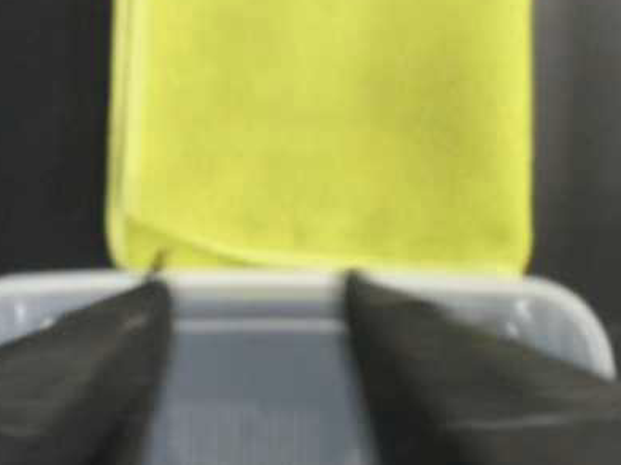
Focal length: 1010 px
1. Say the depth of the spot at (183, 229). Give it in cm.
around 35.5 centimeters
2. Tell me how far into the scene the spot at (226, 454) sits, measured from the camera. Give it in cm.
around 35.4 centimeters
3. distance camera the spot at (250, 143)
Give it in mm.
around 360 millimeters
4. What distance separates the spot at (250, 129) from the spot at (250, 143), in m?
around 0.005 meters
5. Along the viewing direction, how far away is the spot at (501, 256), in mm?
around 357 millimeters
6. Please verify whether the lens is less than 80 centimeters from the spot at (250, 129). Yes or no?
yes
